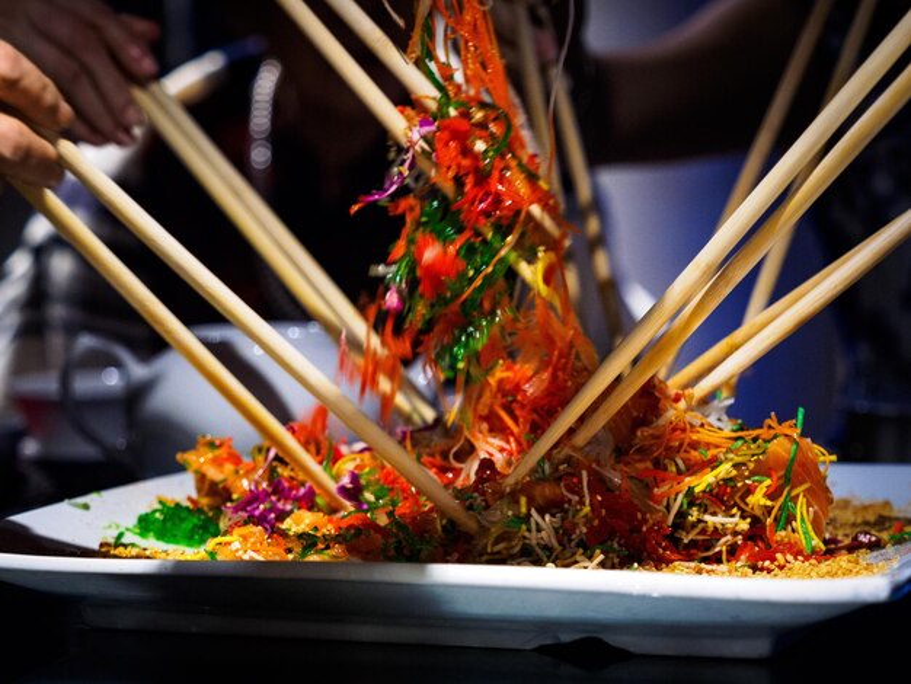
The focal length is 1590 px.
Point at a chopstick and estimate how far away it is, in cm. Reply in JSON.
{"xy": [259, 332], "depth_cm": 51.6}
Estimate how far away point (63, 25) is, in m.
0.63
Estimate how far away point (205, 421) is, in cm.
72.1
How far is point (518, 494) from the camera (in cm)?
53.0
